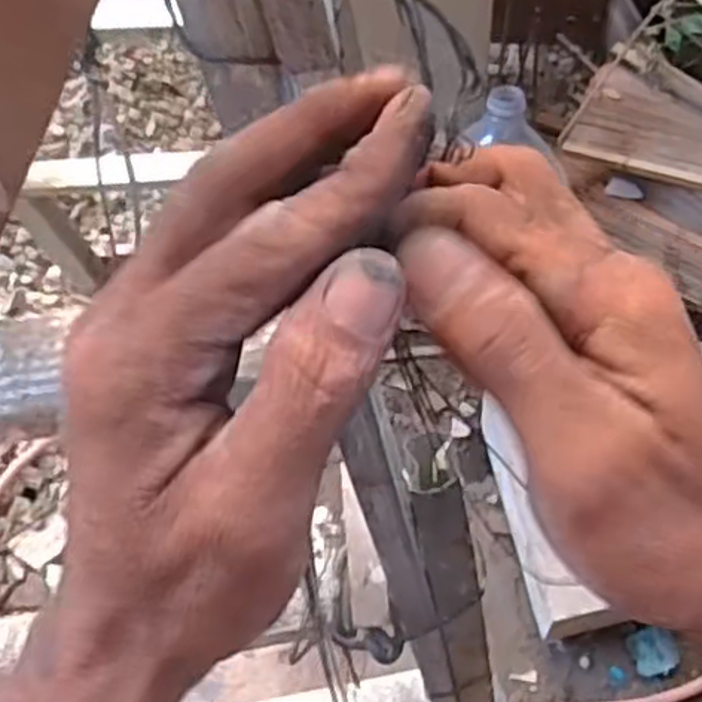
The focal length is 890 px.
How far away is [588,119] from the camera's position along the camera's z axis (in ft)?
5.073

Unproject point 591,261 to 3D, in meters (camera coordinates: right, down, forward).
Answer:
(0.057, -0.021, 0.206)

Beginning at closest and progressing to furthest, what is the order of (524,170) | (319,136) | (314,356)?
(314,356)
(319,136)
(524,170)

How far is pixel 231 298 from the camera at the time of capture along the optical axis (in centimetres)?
19.8

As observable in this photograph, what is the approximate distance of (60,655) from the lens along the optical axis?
0.767 ft

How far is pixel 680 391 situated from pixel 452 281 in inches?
2.29

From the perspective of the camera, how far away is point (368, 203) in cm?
19.5

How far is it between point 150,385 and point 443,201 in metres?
0.082

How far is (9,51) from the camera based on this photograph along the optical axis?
0.334 metres

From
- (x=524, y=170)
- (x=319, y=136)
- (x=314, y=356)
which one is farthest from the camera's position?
(x=524, y=170)

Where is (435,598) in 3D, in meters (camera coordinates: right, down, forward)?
(0.063, 0.184, 0.655)

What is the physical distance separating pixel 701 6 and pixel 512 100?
1.119 ft

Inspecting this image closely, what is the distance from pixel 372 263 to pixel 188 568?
7.9cm

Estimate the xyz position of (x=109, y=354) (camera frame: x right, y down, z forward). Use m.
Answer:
(-0.050, 0.001, 0.199)

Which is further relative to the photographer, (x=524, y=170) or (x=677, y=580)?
(x=524, y=170)

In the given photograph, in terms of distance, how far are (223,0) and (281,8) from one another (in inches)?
0.71

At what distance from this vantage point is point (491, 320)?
0.198 meters

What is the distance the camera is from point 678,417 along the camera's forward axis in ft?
0.640

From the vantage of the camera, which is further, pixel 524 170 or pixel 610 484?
pixel 524 170

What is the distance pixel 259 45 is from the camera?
10.96 inches

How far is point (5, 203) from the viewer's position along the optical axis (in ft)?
1.271

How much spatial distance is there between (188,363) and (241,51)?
0.123 metres
